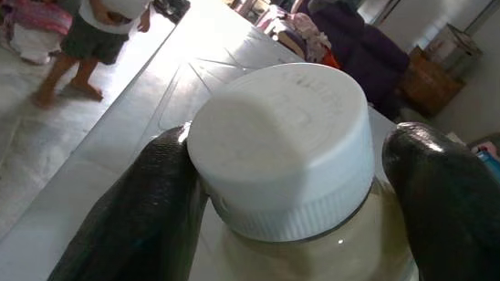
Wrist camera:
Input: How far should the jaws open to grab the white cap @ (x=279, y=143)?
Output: roughly 1.4 in
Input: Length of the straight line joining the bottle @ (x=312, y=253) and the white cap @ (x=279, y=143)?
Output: Straight line: 1.0 in.
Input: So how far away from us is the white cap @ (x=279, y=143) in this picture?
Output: Maybe 2.8 in.
